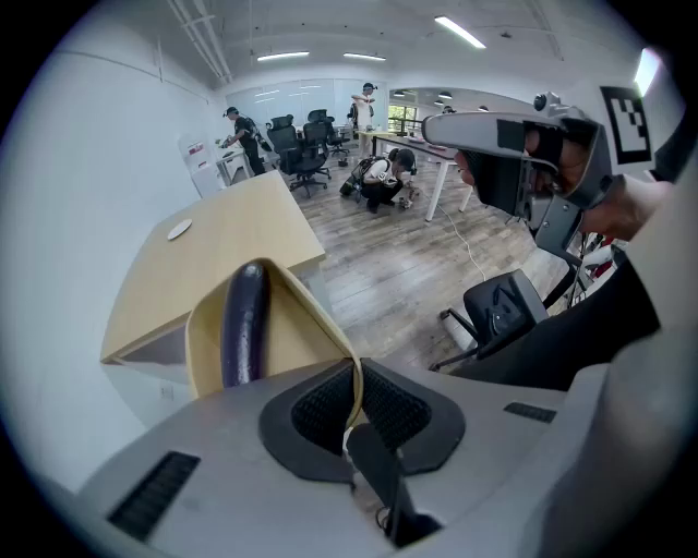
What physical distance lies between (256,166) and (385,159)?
2670 millimetres

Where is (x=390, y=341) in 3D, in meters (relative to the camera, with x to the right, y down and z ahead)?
(0.248, 0.383, 0.951)

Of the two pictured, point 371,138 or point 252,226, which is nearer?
point 252,226

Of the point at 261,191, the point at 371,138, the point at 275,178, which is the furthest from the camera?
the point at 371,138

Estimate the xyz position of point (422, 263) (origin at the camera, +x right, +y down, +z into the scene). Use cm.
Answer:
(61.2, -13.3, 132.3)

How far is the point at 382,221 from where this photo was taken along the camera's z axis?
1.717 m

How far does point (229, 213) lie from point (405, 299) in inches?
44.94

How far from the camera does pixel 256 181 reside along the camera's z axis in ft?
2.701

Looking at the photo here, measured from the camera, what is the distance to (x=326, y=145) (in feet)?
7.286

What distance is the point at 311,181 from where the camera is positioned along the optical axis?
7.513 ft

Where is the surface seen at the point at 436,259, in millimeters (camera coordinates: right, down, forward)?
(759, -167, 1341)

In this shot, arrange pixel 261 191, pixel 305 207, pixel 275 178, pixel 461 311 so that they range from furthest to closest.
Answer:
pixel 305 207
pixel 461 311
pixel 275 178
pixel 261 191

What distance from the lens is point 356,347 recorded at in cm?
94.4

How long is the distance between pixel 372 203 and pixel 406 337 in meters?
1.533

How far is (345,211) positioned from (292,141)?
1377 mm

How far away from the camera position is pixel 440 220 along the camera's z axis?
171.2 cm

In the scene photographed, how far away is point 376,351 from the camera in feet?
3.023

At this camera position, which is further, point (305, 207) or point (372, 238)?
point (305, 207)

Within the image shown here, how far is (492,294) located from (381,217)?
143.7 cm

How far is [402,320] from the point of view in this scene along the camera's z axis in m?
1.028

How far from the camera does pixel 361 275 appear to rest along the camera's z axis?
1.278m

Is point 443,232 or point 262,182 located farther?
point 443,232

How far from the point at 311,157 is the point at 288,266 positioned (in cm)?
260.9
